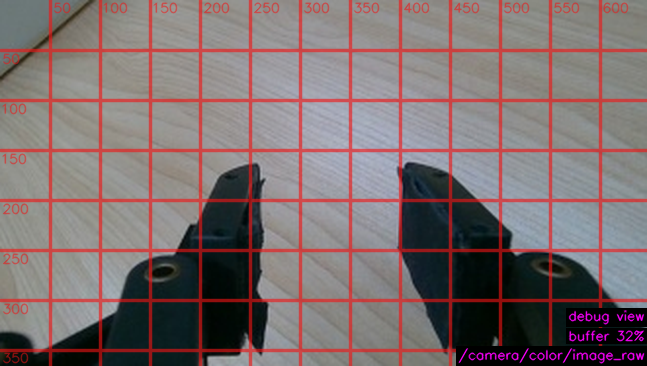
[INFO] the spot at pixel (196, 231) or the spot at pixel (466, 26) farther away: The spot at pixel (466, 26).
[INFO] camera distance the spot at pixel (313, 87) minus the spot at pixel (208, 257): 17 centimetres.
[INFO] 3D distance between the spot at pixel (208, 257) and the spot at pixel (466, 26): 21 centimetres.
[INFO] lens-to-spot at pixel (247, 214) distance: 8 centimetres.
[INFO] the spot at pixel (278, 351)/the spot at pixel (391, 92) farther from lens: The spot at pixel (391, 92).
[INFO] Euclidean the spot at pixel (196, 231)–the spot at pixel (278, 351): 11 centimetres.
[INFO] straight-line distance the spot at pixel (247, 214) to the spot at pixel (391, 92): 16 centimetres.
